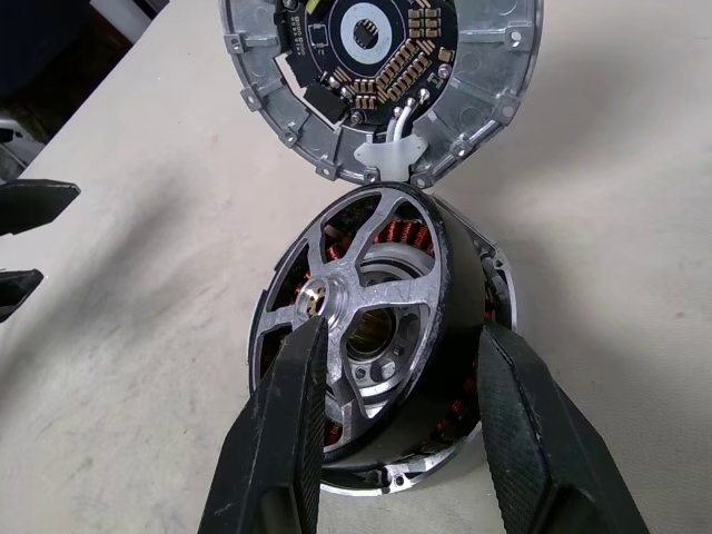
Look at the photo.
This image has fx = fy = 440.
How far from the camera would you say point (378, 101) is?
Answer: 138 mm.
Please tell me the depth of point (171, 317) as seen from the camera.
Answer: 243 mm.
Please determine how far apart point (378, 101) and point (171, 317) are.
Answer: 172 mm.
Of point (345, 365) and point (50, 329), which sits deeper in the scene?
Answer: Point (50, 329).
Which of these two is further from the camera: point (488, 126), point (197, 427)?
Answer: Point (197, 427).
Estimate the distance between the camera and point (382, 511).
Answer: 124 mm.
